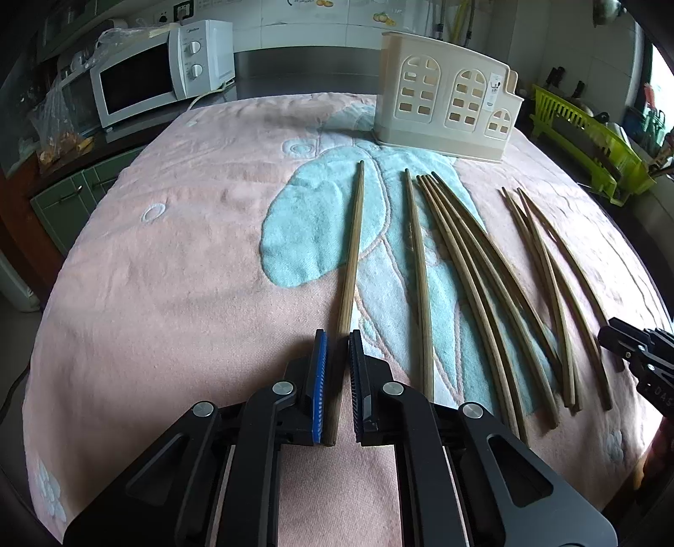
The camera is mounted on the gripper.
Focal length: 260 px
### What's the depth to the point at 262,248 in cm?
16.5 centimetres

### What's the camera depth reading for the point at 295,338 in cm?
12.9 centimetres

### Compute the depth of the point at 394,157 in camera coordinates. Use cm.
26.1 centimetres

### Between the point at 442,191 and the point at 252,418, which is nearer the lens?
the point at 252,418

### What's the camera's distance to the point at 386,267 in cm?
16.4 centimetres

